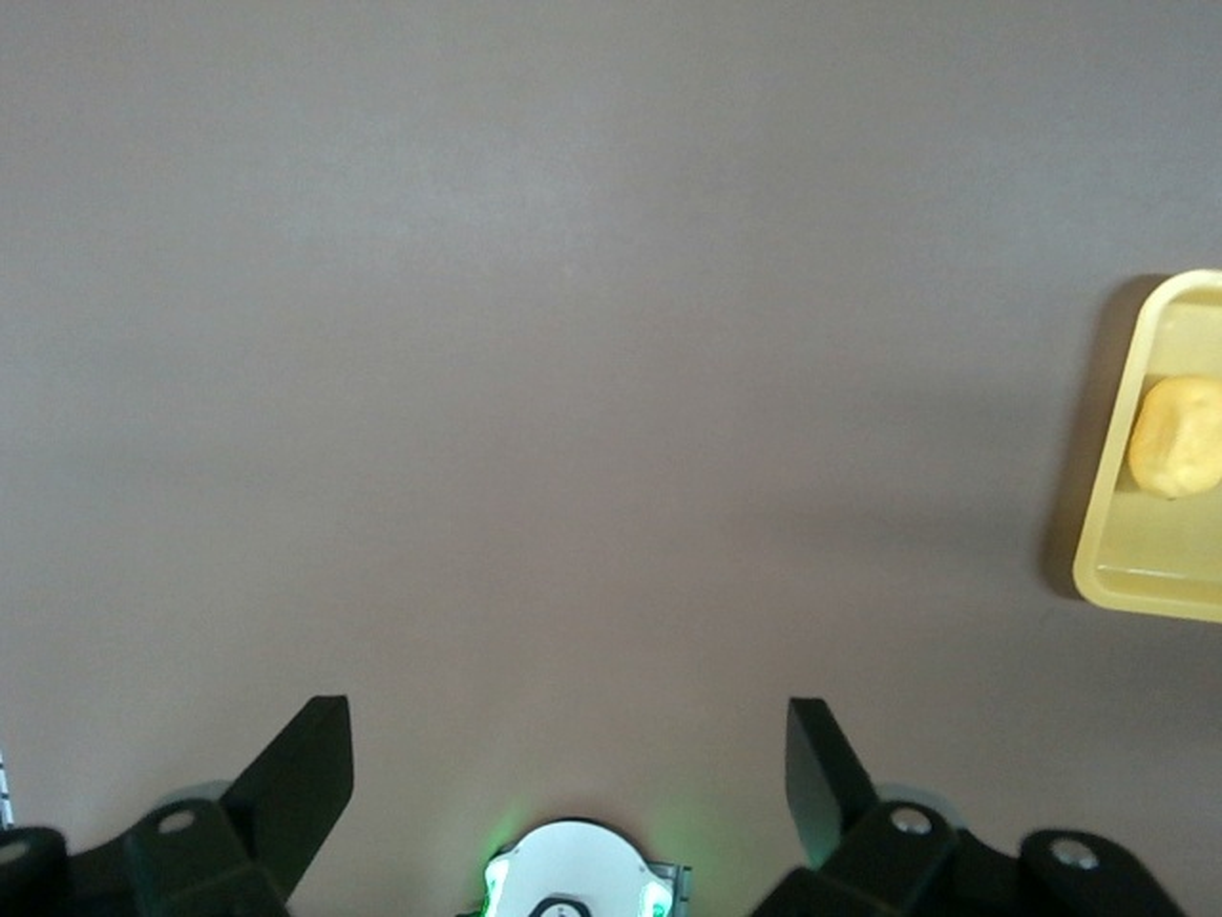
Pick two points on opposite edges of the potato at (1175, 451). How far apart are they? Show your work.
Real span: about 8.8 cm
Edges: (1175, 377), (1175, 497)
Apparent span = 497 - 377 = 120 px
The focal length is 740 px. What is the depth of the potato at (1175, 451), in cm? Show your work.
Depth = focal length * real span / apparent span = 740 * 8.8 / 120 = 54.3 cm
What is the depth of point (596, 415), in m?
0.62
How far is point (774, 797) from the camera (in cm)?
67.5
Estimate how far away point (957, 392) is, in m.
0.57
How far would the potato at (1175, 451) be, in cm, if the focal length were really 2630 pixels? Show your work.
Depth = focal length * real span / apparent span = 2630 * 8.8 / 120 = 192.9 cm
